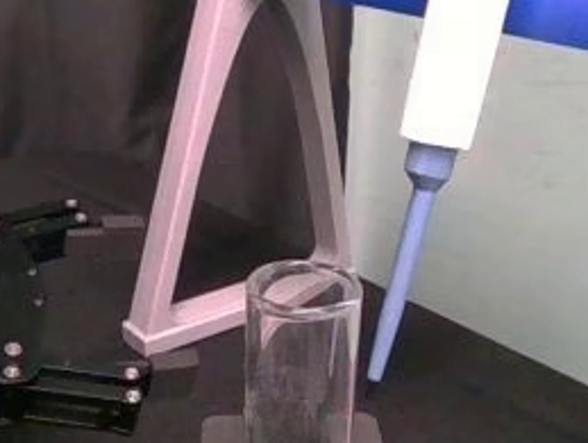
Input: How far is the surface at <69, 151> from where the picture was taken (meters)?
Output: 0.765 meters.
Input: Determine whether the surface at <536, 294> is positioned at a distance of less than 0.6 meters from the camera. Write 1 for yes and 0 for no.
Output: 0
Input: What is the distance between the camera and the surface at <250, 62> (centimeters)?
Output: 91.3 centimeters.
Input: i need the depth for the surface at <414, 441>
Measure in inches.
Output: 18.3 inches.
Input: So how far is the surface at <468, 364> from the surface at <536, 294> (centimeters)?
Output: 39.7 centimeters.
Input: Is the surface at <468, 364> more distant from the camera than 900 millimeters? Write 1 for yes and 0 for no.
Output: 0
